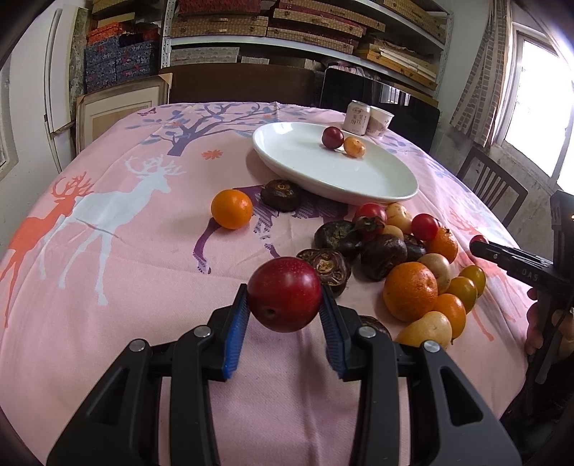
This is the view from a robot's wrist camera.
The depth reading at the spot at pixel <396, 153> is 0.468 m.
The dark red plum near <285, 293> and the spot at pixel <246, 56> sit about 1.431 m from each other.
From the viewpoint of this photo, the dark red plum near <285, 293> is 0.098 m away.
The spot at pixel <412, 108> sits 1.149 m from the camera.
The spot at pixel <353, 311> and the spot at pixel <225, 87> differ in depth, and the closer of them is the spot at pixel <353, 311>.
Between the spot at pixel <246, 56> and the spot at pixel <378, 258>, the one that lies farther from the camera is the spot at pixel <246, 56>.
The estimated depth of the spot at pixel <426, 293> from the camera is 0.130 m.
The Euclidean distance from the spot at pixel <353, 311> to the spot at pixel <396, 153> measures 0.513 m.
